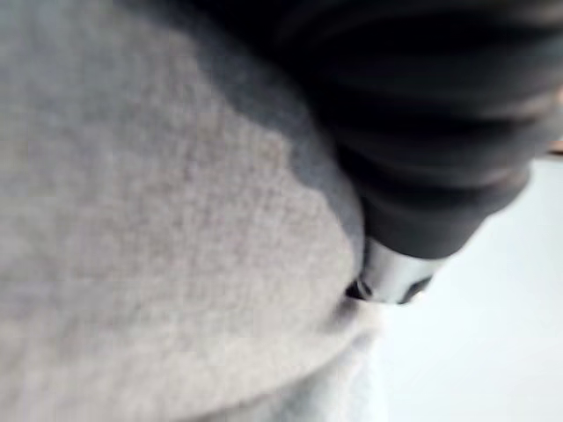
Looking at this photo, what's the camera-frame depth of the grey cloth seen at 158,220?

52mm

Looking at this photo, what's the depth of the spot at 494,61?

42mm

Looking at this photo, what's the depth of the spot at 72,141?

60mm

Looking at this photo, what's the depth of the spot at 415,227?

77mm

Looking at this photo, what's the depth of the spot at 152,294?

56mm

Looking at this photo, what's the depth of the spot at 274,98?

58mm

